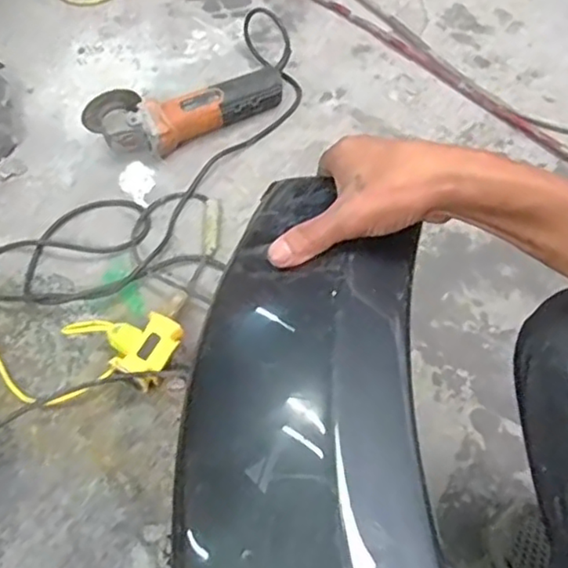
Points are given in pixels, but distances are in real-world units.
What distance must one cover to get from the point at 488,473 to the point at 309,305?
42.8 cm

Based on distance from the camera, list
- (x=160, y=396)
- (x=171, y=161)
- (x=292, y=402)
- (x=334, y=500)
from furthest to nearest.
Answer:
(x=171, y=161)
(x=160, y=396)
(x=292, y=402)
(x=334, y=500)

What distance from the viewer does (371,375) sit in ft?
1.180

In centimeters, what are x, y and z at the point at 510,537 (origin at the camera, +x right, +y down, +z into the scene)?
(22.5, 25.0, 62.9)

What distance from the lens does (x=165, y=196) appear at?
0.881m

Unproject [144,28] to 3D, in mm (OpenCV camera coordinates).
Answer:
(-244, -446, 1058)

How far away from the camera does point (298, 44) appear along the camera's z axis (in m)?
1.039

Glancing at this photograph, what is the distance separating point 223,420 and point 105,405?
425 mm

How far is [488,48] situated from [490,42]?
0.063 feet

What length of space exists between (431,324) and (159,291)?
0.357m

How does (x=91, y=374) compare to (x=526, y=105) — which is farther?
(x=526, y=105)

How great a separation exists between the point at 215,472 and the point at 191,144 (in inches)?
26.39

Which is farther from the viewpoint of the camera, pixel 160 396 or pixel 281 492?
pixel 160 396

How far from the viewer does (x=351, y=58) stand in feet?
3.363

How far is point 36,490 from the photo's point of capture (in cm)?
70.7

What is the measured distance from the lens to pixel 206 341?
40.8 cm

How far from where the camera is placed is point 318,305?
38.6cm

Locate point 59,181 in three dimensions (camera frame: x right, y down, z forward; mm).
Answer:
(-332, -152, 907)

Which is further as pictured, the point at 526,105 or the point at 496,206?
the point at 526,105

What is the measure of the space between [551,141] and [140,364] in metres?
0.681

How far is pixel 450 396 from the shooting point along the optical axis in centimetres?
74.4

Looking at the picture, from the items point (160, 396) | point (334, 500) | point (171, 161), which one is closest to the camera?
point (334, 500)

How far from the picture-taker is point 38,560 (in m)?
0.679
